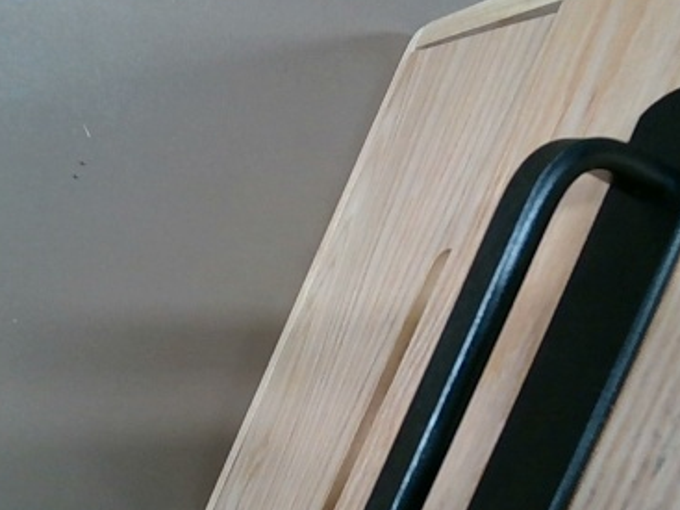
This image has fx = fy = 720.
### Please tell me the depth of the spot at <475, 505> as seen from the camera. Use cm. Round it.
18

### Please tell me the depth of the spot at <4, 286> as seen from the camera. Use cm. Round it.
36

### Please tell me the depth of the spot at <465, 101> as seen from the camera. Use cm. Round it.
29

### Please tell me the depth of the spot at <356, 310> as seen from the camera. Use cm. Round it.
31

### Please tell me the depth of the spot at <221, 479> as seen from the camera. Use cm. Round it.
40

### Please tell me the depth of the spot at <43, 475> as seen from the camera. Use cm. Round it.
38

